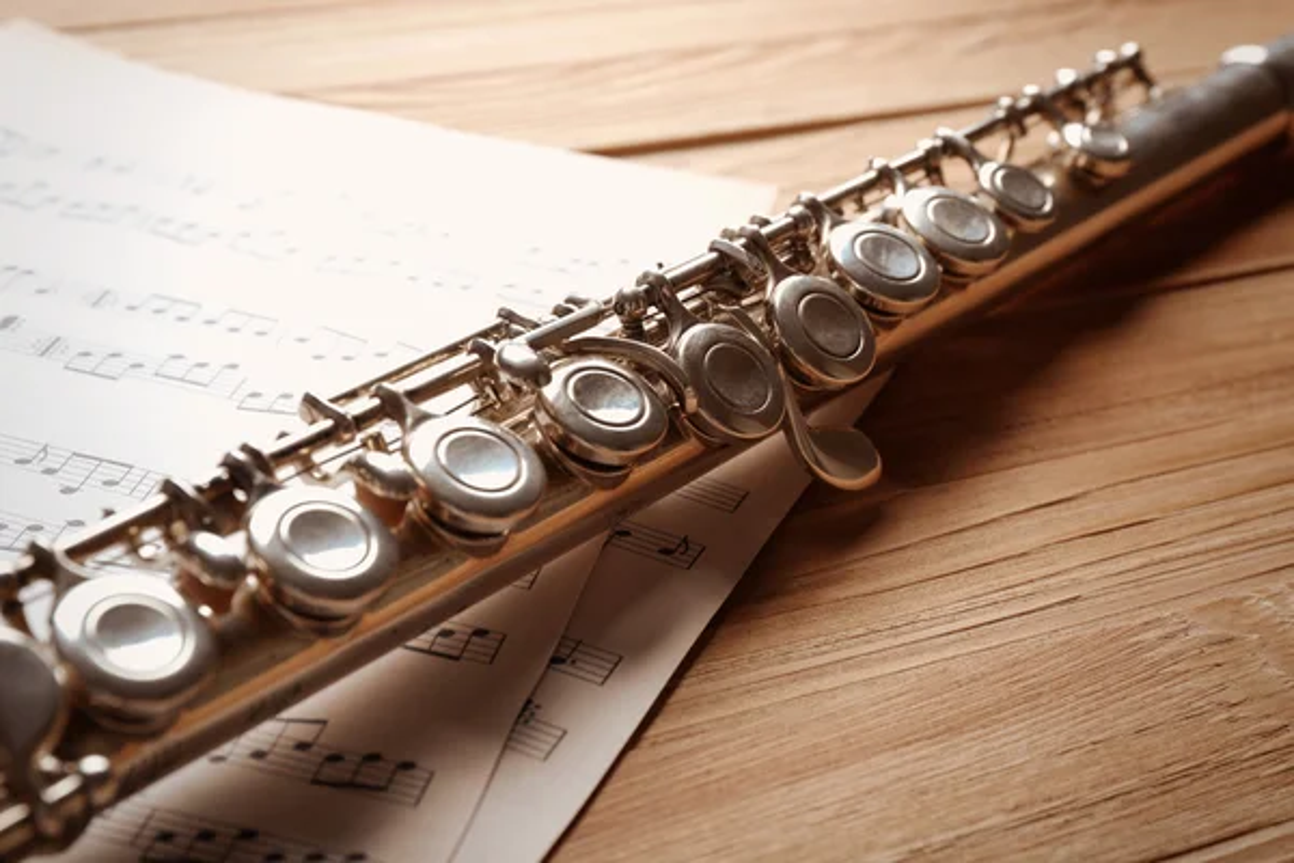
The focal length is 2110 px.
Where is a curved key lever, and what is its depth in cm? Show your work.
Location: (820, 443)
Edge pixels: (725, 309), (863, 488)
Size in pixels = sqrt((863 - 725)^2 + (488 - 309)^2) = 226 px
Real size: about 2.7 cm
Distance = focal length * real size / size in pixels = 2110 * 2.7 / 226 = 25.2 cm
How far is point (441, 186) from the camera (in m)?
0.31
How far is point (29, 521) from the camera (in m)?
0.24
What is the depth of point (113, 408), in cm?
25.5
